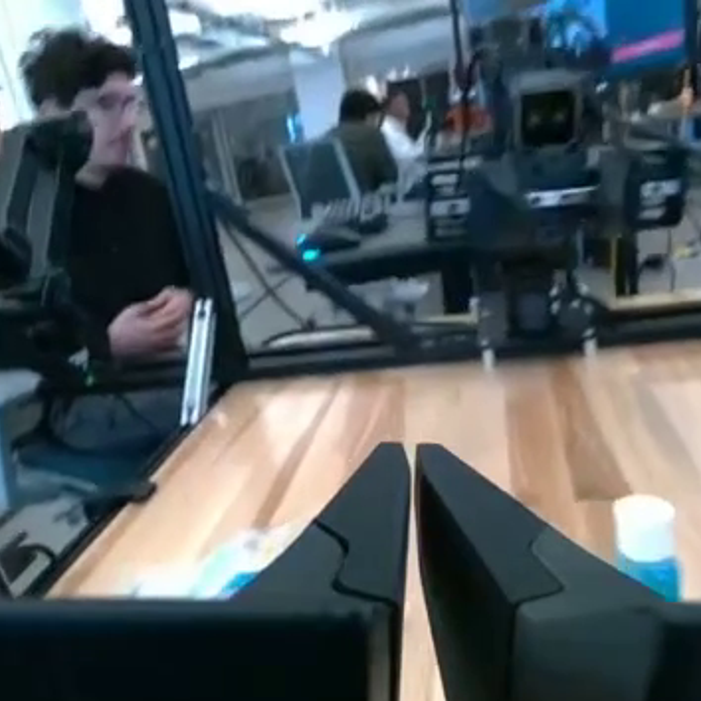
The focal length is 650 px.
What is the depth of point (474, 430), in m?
0.57
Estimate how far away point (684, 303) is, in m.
0.72
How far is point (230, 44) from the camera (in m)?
3.68
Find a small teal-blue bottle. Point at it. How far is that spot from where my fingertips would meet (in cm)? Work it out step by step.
Where the fingertips would meet: pixel (412, 468), depth ≈ 10.9 cm
Small teal-blue bottle: pixel (640, 511), depth ≈ 27.5 cm
Ahead = object depth - fingertip depth = 27.5 - 10.9 = 16.6 cm
Right of the fingertips ≈ 11.4 cm
Down from the fingertips ≈ 4.7 cm
Total distance = √(ahead² + right² + down²) = √(16.6² + 11.4² + 4.7²) = 20.7 cm
